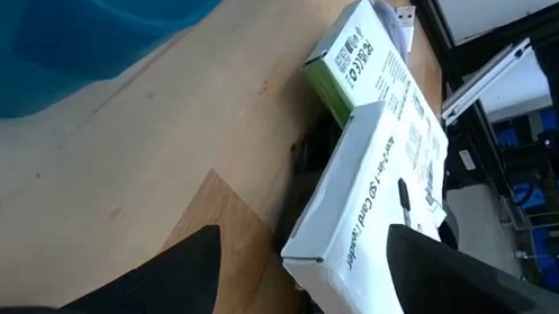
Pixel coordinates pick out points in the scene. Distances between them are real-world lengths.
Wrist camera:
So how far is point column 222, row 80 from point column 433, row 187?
141 millimetres.
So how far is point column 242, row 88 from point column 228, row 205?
59 millimetres.
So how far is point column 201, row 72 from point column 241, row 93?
23 millimetres.
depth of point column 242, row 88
175 millimetres.
